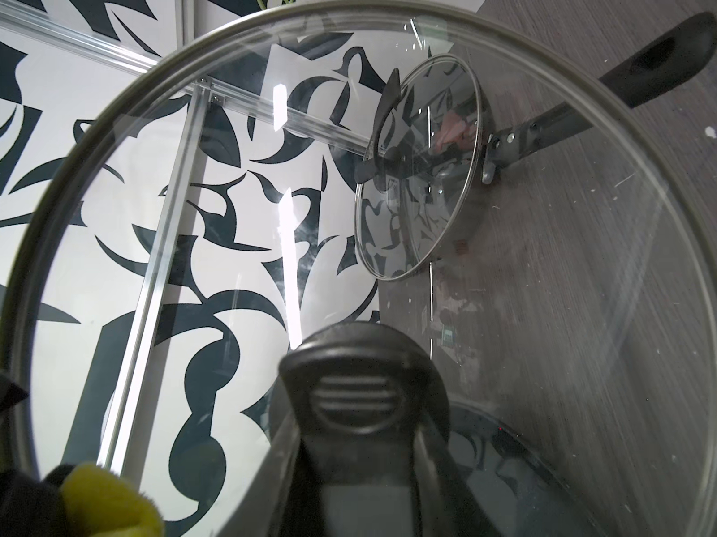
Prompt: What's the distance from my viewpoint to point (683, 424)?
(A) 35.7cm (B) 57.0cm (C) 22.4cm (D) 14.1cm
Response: C

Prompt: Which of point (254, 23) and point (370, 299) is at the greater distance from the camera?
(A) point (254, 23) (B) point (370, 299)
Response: B

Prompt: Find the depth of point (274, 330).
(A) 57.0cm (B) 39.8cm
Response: A

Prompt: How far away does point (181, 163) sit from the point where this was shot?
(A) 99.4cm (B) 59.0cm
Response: B

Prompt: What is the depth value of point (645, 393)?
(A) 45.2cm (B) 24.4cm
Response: B

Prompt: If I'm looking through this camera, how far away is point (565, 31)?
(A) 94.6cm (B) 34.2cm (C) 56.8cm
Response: B

